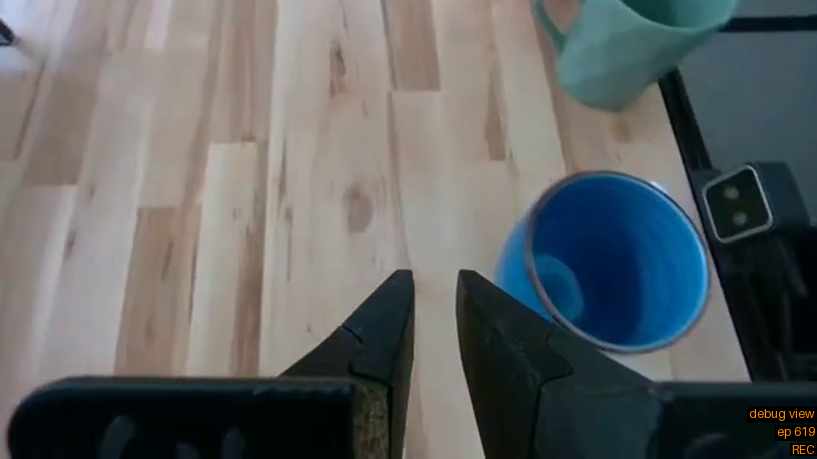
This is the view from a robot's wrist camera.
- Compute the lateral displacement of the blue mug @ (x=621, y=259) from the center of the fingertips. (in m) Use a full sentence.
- The off-center distance of the blue mug @ (x=621, y=259) from the gripper centerline is 0.119 m to the right.
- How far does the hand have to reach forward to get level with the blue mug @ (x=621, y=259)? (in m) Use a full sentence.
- Only counting the approach direction, the blue mug @ (x=621, y=259) is forward of the fingertip plane by 0.141 m.
